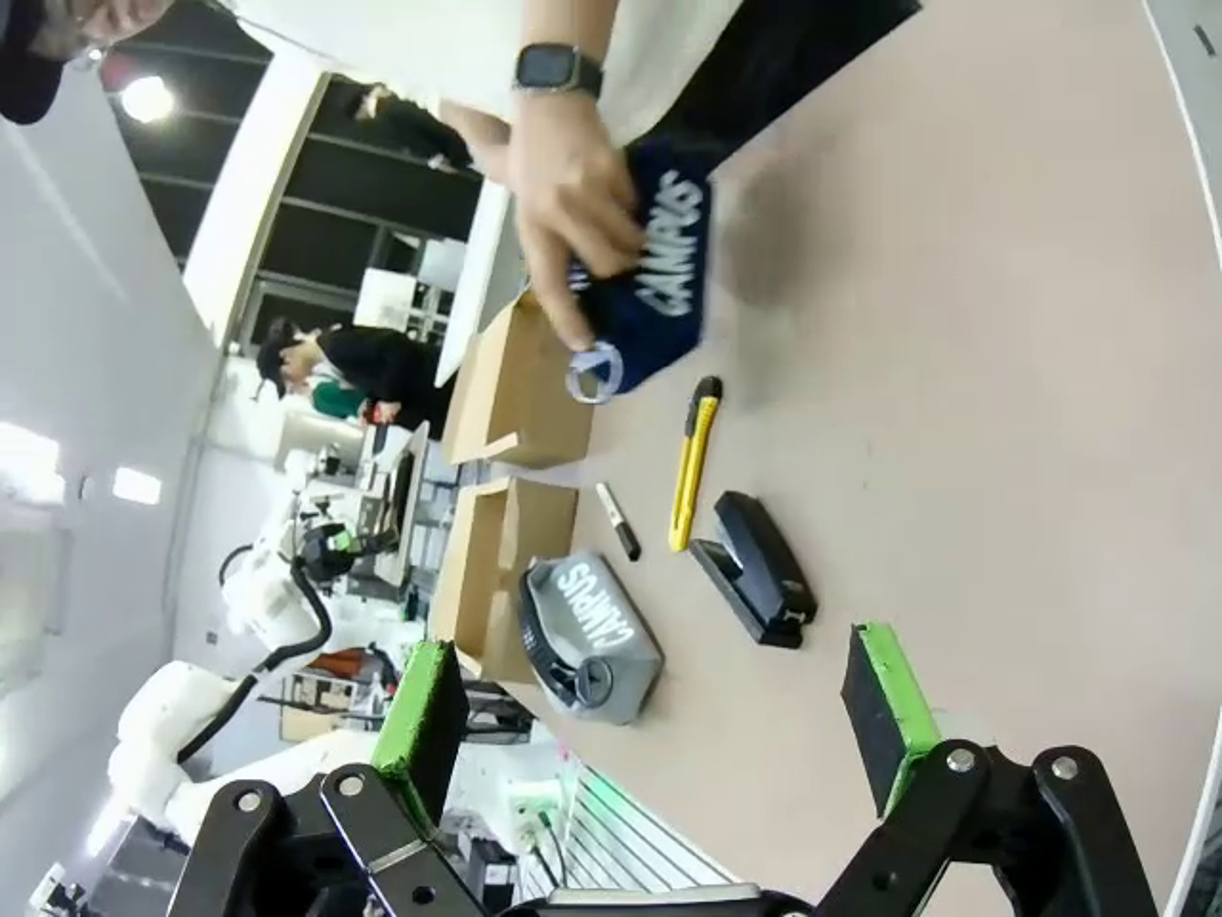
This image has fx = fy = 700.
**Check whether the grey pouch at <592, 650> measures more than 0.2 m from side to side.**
No

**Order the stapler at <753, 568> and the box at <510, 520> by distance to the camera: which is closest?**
stapler

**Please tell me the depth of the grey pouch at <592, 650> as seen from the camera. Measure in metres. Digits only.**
0.566

